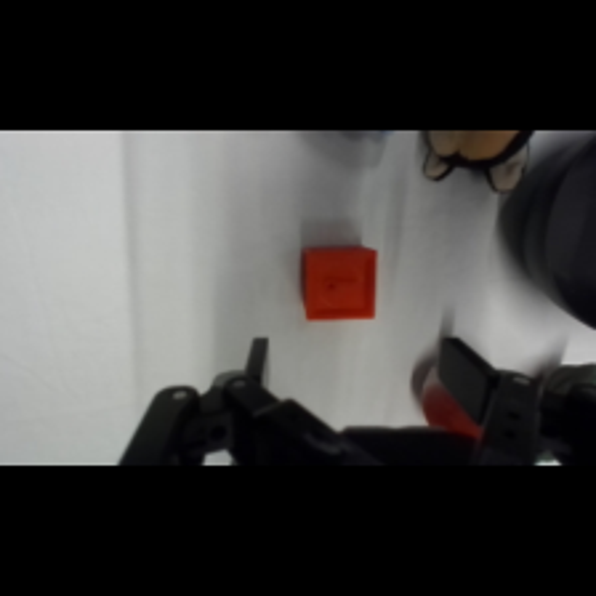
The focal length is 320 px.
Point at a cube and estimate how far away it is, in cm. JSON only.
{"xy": [336, 283], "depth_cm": 25.2}
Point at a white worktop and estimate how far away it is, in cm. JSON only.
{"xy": [160, 267], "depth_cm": 30.0}
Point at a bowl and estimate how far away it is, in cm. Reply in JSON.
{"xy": [560, 219], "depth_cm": 26.7}
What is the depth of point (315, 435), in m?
0.079
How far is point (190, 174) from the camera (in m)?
0.282
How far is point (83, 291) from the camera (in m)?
0.305
